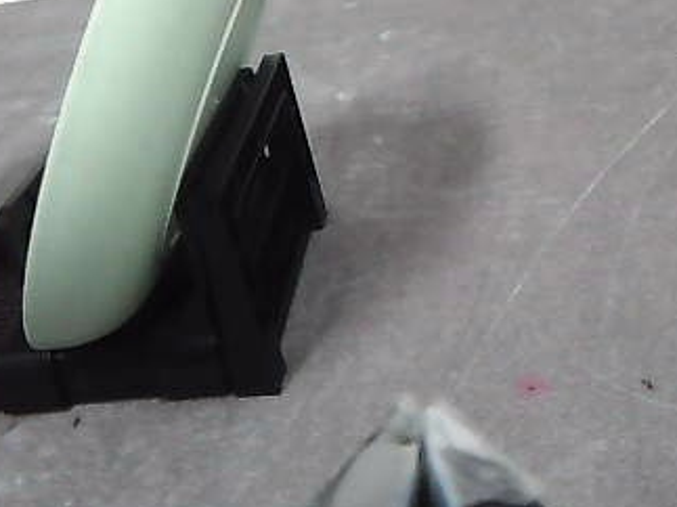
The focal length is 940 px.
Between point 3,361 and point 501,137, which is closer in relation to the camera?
point 3,361

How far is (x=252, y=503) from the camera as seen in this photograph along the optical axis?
291 mm

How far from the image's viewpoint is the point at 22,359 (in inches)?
13.47

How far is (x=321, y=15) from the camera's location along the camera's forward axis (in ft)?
2.11

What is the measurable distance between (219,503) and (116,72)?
0.13 m

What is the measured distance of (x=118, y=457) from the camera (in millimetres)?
322

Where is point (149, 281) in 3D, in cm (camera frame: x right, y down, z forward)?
(-5.9, 0.9, 30.6)

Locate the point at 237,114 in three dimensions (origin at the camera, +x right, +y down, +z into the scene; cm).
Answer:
(-3.4, -4.8, 32.9)

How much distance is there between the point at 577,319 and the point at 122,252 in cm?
15.5

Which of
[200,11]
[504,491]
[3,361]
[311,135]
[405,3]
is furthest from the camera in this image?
[405,3]

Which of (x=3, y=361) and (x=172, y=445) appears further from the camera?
(x=3, y=361)

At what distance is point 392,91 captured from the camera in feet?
1.70

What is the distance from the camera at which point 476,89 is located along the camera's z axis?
1.639 feet

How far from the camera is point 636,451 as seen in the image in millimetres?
272

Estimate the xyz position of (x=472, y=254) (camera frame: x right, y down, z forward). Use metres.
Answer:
(0.054, 0.000, 0.374)

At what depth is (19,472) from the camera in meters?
0.33

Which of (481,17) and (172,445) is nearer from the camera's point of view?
(172,445)

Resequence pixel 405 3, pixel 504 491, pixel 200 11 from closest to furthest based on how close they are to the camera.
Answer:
1. pixel 504 491
2. pixel 200 11
3. pixel 405 3

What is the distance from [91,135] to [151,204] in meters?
0.03

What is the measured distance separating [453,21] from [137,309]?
0.34m

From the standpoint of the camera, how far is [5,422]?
0.35 metres

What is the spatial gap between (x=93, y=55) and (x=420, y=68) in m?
0.32

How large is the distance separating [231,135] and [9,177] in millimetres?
257
